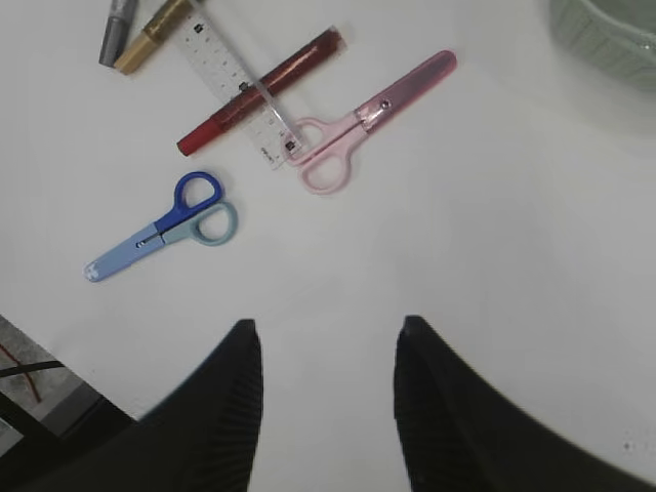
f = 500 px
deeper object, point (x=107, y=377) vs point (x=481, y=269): point (x=107, y=377)
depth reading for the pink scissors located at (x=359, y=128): 32.3 centimeters
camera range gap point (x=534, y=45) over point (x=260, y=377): 18.7 centimeters
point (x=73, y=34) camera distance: 37.0 centimeters
